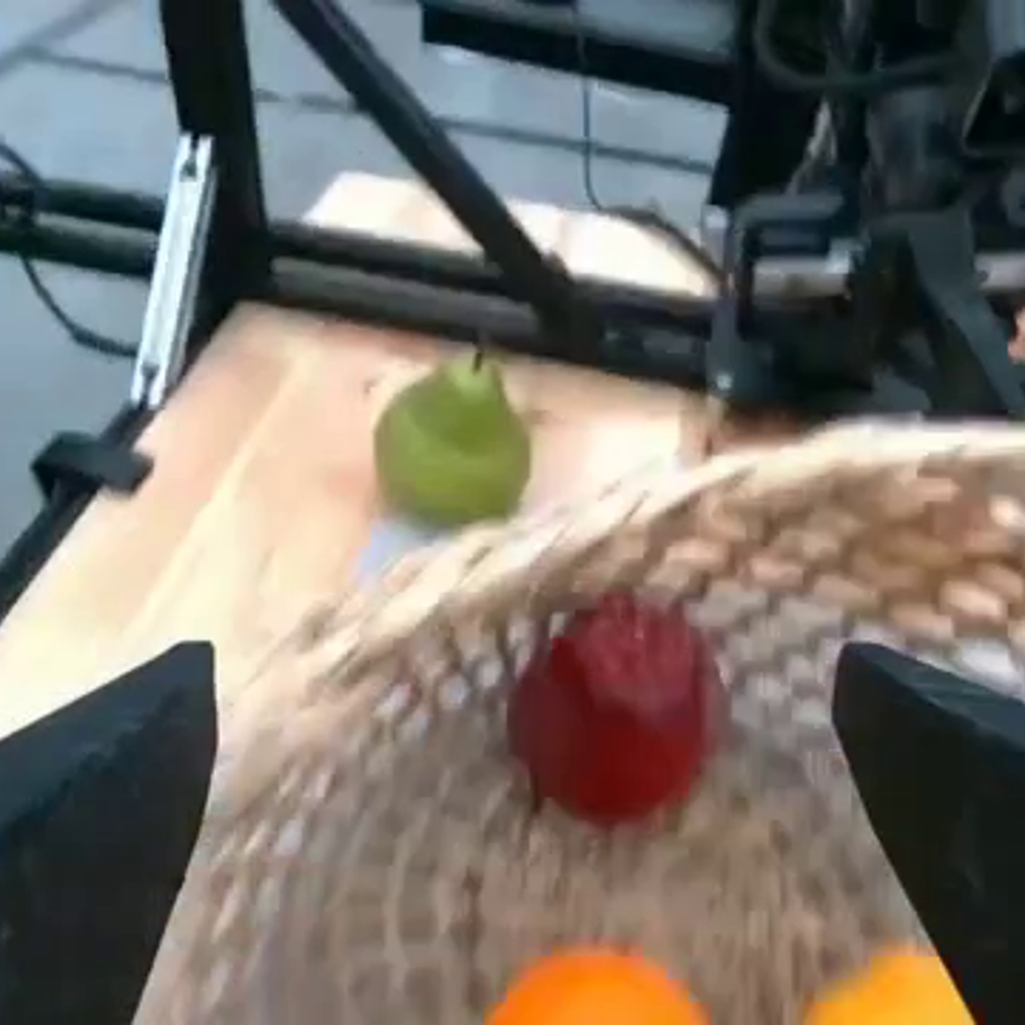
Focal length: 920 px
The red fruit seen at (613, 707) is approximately 6.9cm in width.
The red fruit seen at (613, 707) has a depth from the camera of 30.5cm.
